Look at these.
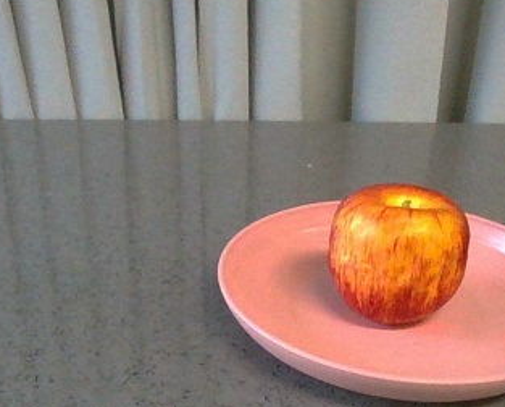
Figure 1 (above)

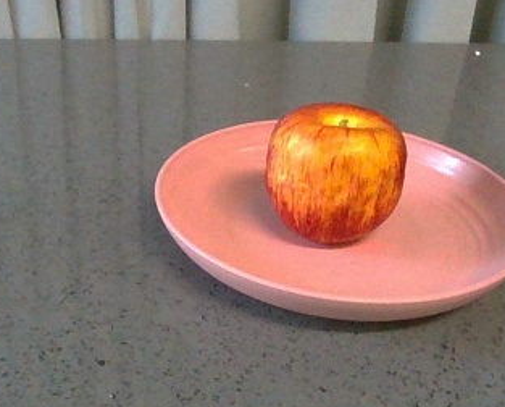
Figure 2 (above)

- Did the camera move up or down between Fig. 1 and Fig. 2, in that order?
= down
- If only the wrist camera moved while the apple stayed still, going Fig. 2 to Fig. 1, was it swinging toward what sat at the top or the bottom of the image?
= the top
